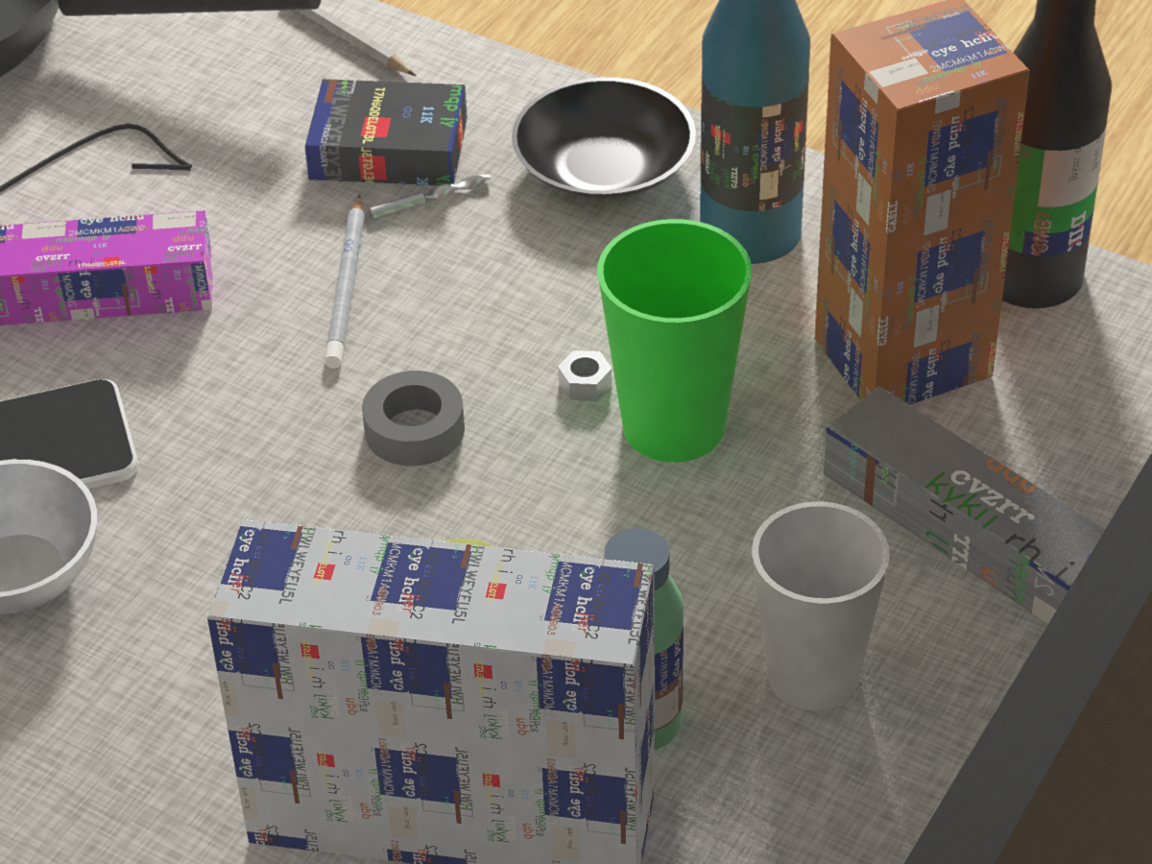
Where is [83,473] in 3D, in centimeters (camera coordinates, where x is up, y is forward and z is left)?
(-2.2, 143.7, 26.4)

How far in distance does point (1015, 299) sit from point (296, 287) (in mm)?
412

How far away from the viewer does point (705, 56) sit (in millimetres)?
1475

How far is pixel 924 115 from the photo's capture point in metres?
1.324

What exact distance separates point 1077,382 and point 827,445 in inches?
6.33

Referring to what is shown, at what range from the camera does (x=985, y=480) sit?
1377mm

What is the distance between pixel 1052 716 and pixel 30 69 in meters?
1.135

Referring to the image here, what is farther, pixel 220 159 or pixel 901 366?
pixel 220 159

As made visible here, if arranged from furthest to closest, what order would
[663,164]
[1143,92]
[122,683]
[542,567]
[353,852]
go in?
1. [1143,92]
2. [663,164]
3. [122,683]
4. [353,852]
5. [542,567]

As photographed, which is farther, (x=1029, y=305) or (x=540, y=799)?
(x=1029, y=305)

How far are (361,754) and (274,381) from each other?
0.344 m

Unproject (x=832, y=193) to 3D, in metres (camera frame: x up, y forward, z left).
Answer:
(0.126, 1.420, -0.136)

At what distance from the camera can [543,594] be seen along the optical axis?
116.1 cm

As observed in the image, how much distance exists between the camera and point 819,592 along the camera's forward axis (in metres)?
1.329

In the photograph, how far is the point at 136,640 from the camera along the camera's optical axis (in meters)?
1.364

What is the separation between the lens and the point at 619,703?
1.151 meters

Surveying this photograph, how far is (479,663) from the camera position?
1148 mm
